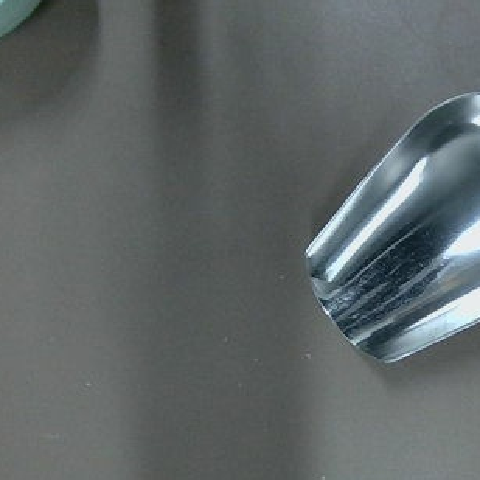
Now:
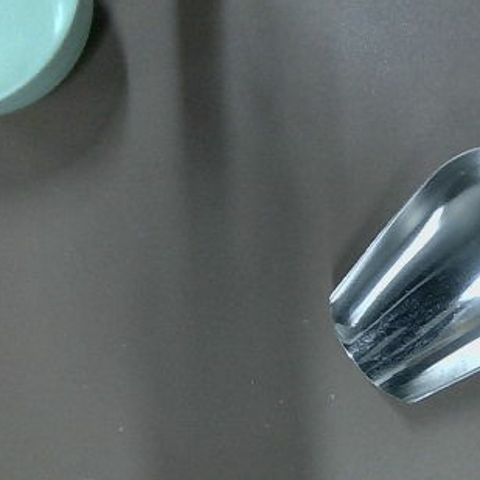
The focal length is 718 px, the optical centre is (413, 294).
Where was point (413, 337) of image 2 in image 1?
[394, 295]
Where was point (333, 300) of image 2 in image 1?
[310, 254]
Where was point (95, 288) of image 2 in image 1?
[62, 236]
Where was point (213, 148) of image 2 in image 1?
[188, 92]
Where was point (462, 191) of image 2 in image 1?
[447, 141]
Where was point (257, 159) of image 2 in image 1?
[234, 104]
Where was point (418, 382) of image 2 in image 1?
[397, 342]
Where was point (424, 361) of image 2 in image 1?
[404, 319]
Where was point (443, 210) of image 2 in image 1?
[427, 161]
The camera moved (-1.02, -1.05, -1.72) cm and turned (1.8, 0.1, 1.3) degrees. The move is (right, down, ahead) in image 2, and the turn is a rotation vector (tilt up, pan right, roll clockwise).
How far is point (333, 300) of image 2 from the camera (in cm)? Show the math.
Match in image 1: (310, 254)
Lens distortion: small
Without the rotation = (310, 254) rotated by (-1.8, -0.1, -1.3) degrees = (308, 279)
Disparity in x = 308 - 333 = -25 px
Pixels from centre = 308 - 413 = -105 px
Depth = (focal length × move right - pixels from centre × move ahead) / disparity = (718 × (-1.02) - (-105) × (-1.72)) / (-25) = (-732.36 - 180.6) / (-25) = -912.96 / (-25) = 36.5 cm
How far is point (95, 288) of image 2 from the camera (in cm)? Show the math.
Match in image 1: (62, 236)
Lens distortion: small
Without the rotation = (62, 236) rotated by (-1.8, -0.1, -1.3) degrees = (60, 267)
Disparity in x = 60 - 95 = -35 px
Pixels from centre = 60 - 413 = -353 px
Depth = (focal length × move right - pixels from centre × move ahead) / disparity = (718 × (-1.02) - (-353) × (-1.72)) / (-35) = (-732.36 - 607.16) / (-35) = -1339.52 / (-35) = 38.3 cm
